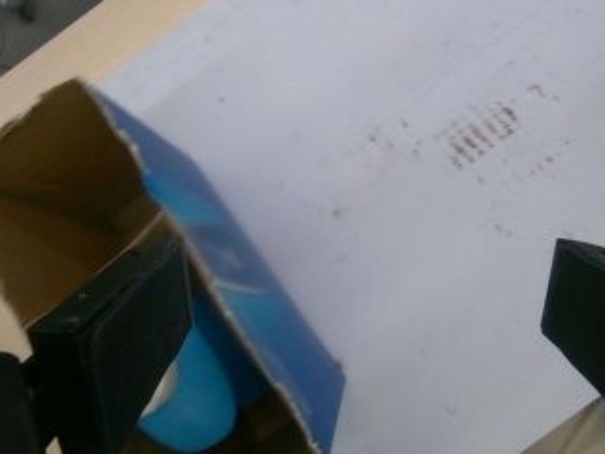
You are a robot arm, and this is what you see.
distance the spot at (284, 182) to the spot at (263, 118) (millimeters)	63
distance the spot at (513, 231) to the spot at (8, 59) (millimeters)	1529
distance the spot at (394, 349) to the spot at (235, 299) (millimeters)	178
